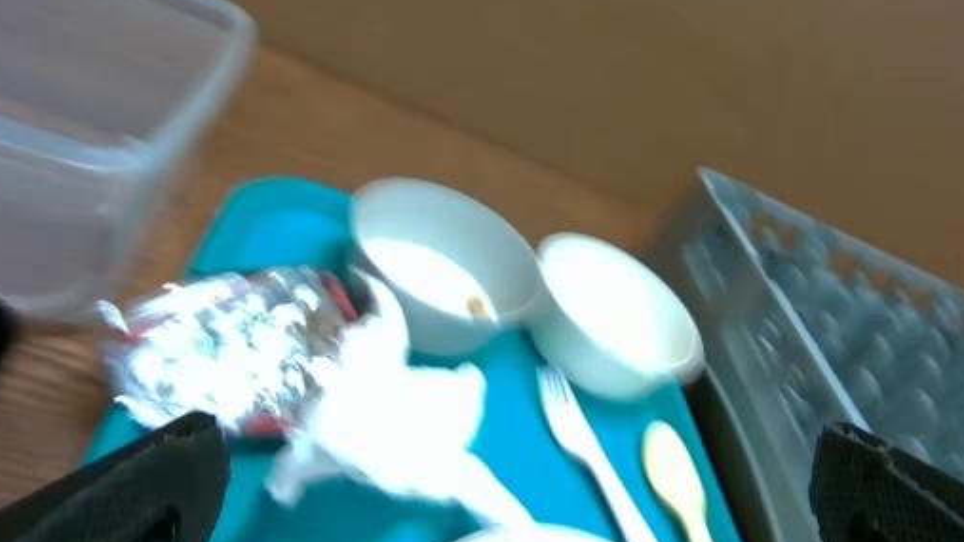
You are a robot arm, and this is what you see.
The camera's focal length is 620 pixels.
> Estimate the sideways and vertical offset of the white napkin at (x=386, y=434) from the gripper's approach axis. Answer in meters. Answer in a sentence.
The sideways and vertical offset from the gripper's axis to the white napkin at (x=386, y=434) is 0.06 m left and 0.12 m down.
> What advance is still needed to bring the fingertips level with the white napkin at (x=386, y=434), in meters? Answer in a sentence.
To be level with the white napkin, the gripper must still advance 0.12 m.
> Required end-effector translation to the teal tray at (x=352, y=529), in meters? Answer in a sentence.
Seen from the gripper's frame, the fingertips reach the teal tray by moving 0.07 m left, 0.14 m down and 0.10 m forward.
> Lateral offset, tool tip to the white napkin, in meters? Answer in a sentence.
The sideways correction needed to align the end effector with the white napkin is 0.06 m left.
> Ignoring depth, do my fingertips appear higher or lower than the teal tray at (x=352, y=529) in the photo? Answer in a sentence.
In the photo, the fingertips appear higher than the teal tray at (x=352, y=529).
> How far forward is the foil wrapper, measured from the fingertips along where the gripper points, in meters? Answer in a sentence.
The axial distance from the jaws to the foil wrapper is 0.13 m.
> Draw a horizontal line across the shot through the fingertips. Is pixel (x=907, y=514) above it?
No.
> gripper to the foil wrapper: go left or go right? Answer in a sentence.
To center on the foil wrapper, the arm must translate left.
